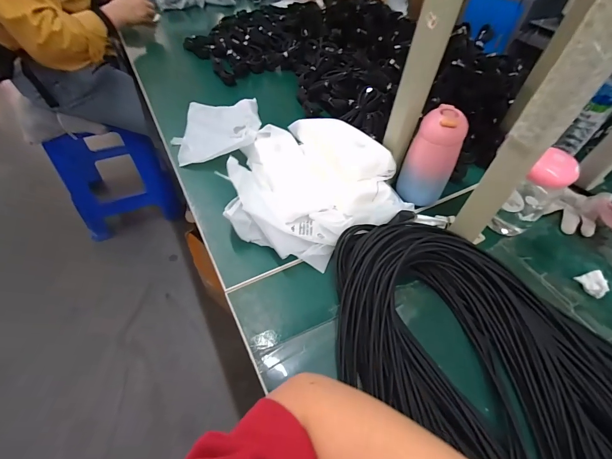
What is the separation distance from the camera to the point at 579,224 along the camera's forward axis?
0.502 meters

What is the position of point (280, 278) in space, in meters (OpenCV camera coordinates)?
(-0.036, 0.069, 0.427)

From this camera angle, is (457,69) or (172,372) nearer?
(457,69)

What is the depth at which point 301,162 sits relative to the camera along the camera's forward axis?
1.746 ft

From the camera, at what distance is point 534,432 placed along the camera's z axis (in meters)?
0.314

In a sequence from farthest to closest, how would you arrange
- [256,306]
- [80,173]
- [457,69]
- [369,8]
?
[80,173] > [369,8] > [457,69] > [256,306]

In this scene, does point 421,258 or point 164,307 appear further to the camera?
point 164,307

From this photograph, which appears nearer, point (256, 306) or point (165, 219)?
point (256, 306)

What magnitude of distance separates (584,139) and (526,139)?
390mm

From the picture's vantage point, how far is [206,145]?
22.94 inches

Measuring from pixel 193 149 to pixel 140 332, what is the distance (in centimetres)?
83.0

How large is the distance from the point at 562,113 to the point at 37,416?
1493 mm

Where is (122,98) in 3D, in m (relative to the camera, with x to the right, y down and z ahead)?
(-0.637, -0.456, 1.056)

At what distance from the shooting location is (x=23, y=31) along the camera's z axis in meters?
0.704

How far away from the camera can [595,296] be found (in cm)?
42.0

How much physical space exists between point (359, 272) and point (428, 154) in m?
0.214

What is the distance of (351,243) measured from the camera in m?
0.428

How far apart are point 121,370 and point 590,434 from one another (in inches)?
48.16

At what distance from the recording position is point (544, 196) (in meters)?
0.424

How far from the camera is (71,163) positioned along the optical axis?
1146mm

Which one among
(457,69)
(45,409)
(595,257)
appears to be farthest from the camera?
(45,409)

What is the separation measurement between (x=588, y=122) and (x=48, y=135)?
146.2 cm

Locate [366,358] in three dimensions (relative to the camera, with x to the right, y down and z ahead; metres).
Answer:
(0.067, 0.141, 0.333)
